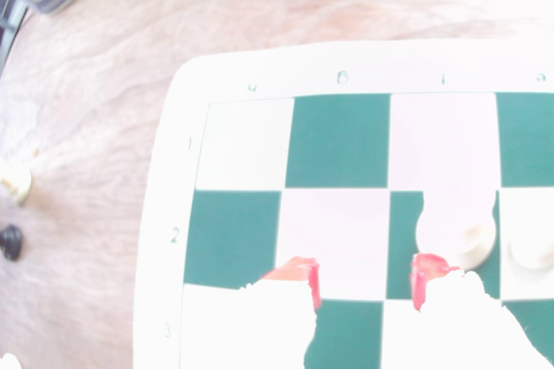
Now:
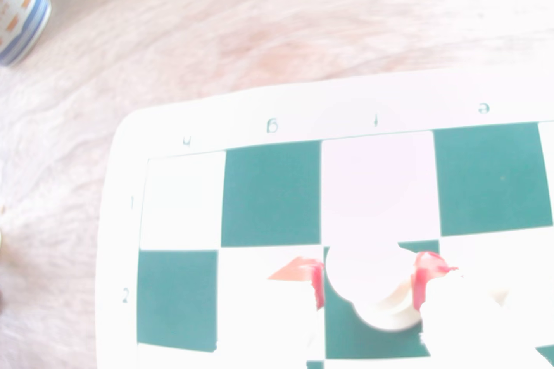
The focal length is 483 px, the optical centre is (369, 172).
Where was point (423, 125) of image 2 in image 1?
[486, 87]
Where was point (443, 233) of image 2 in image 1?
[502, 185]
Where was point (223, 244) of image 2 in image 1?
[287, 185]
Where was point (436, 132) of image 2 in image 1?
[498, 95]
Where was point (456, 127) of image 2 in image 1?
[516, 92]
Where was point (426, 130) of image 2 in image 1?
[489, 92]
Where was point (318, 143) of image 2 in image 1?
[388, 96]
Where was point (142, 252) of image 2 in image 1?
[197, 192]
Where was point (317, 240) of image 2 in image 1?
[384, 185]
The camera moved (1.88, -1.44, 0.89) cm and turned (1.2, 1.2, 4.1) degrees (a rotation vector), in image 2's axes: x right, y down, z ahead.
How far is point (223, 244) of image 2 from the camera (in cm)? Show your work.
Same point in image 1: (287, 185)
Lens distortion: too large to triangulate
Depth ≈ 15.9 cm
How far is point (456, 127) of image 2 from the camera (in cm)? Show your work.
Same point in image 1: (516, 92)
Lens distortion: too large to triangulate
Depth ≈ 16.0 cm
